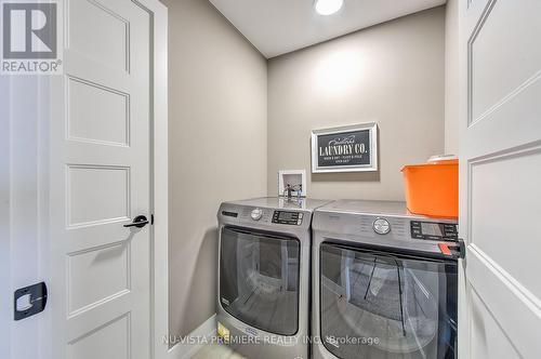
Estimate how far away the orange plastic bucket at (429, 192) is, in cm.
94.6
